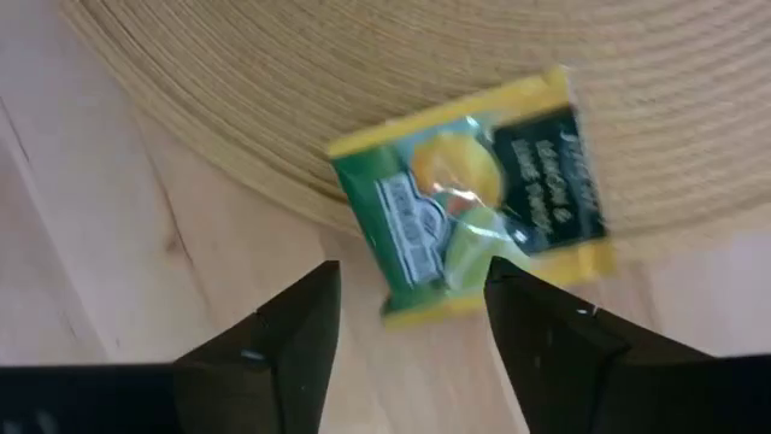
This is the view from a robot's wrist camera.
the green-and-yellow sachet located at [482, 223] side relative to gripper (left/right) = right
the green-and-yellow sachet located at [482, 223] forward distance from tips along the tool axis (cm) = 2.2
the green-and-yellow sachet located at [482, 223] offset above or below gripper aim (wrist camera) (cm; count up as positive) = +0.9
